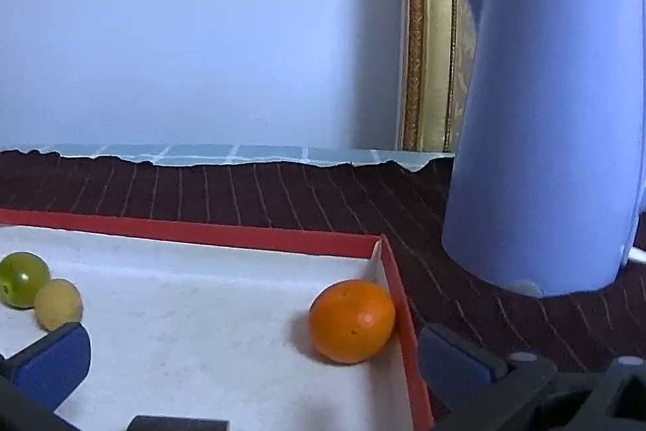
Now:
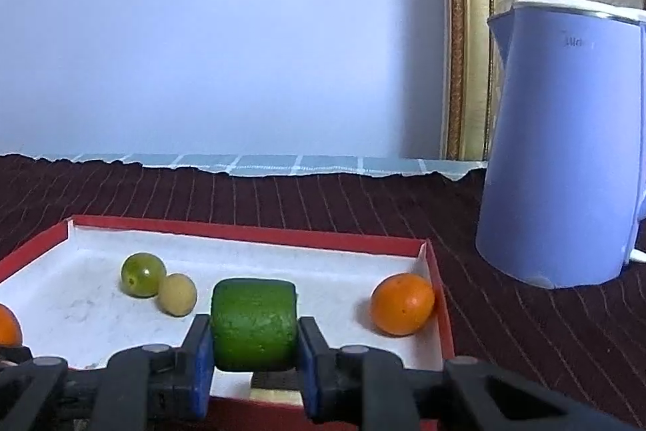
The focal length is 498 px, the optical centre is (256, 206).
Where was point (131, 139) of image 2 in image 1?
[62, 132]
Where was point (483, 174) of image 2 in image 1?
[449, 163]
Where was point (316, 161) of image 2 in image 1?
[254, 151]
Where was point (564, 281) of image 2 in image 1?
[555, 288]
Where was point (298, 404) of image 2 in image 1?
out of view
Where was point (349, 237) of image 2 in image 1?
[281, 234]
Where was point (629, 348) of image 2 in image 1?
hidden
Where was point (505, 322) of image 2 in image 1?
[487, 342]
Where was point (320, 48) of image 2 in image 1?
[264, 31]
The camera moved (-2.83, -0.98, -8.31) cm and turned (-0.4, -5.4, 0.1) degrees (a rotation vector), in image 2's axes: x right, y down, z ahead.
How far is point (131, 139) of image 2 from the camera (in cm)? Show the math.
In image 1: (62, 132)
Lens distortion: too large to triangulate
Depth by eye ≈ 106.8 cm
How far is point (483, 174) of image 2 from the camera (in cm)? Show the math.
In image 1: (449, 163)
Lens distortion: too large to triangulate
Depth by eye ≈ 58.4 cm
